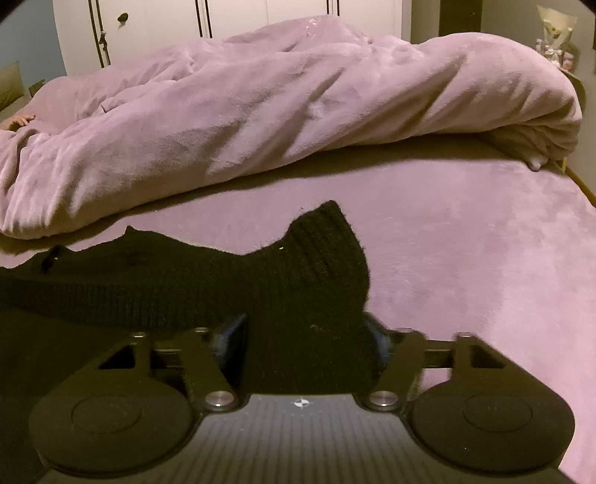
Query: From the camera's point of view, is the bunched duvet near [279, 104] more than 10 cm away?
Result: yes
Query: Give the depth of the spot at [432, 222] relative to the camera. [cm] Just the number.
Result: 23.3
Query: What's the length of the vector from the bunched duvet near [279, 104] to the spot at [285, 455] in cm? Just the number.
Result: 29.1
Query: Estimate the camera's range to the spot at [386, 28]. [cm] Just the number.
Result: 126.6
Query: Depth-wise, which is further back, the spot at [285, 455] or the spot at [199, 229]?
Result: spot at [199, 229]
